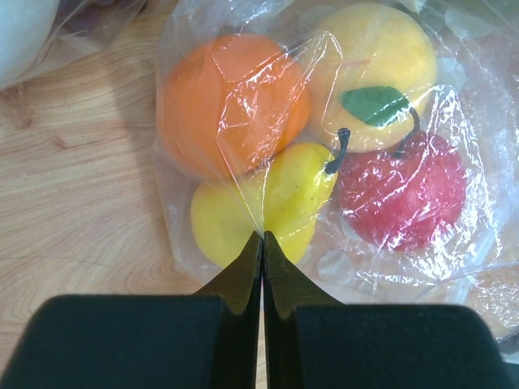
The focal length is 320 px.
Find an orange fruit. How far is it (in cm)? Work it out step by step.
Position in the image: (233, 101)
Opposite edges: (165, 147), (295, 61)
Size in pixels = sqrt((295 - 165)^2 + (147 - 61)^2) = 156 px
Physical size ≈ 7.6 cm
Depth = focal length * physical size / size in pixels = 320 * 7.6 / 156 = 15.6 cm
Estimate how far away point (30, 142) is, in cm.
17.6
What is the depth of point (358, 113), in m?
0.163
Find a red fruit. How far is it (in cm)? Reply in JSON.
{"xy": [402, 202], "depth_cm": 18.3}
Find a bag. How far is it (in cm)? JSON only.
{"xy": [349, 129], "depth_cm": 16.4}
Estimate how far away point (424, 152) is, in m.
0.184
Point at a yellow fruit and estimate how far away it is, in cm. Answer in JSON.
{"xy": [368, 44], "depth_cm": 16.2}
